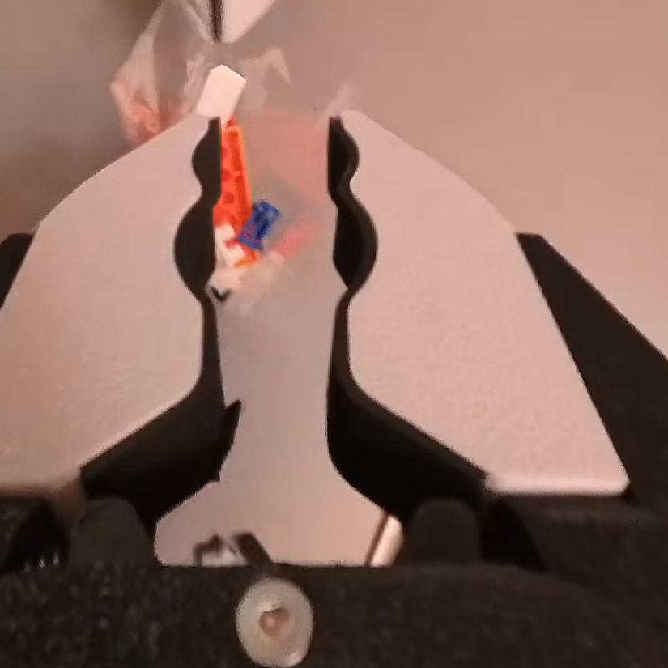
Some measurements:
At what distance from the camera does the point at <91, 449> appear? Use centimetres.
6.9
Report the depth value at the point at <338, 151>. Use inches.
4.5
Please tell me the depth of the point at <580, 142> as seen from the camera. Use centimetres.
29.0
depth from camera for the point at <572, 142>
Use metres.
0.289
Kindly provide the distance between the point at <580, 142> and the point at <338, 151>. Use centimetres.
21.3
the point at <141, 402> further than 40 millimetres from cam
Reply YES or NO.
YES
